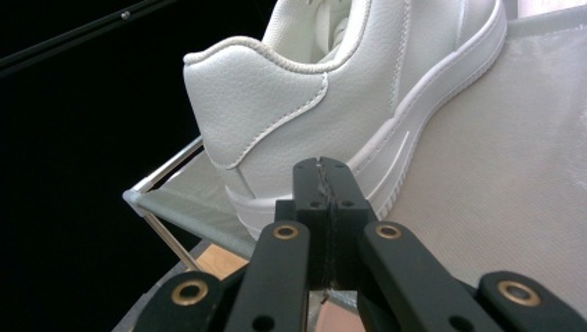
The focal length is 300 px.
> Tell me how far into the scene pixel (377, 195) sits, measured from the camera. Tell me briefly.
About 120 mm.
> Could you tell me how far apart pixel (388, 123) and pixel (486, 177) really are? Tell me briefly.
Best guess: 53 mm.
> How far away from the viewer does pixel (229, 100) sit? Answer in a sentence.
I'd say 108 mm.
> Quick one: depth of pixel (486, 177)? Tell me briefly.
Maybe 139 mm.
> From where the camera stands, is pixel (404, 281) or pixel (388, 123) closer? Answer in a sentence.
That would be pixel (404, 281).
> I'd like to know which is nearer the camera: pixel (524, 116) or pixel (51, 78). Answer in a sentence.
Pixel (524, 116) is the nearer one.
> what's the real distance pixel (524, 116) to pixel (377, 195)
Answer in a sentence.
That's roughly 106 mm.
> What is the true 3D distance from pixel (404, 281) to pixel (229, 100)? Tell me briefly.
approx 82 mm
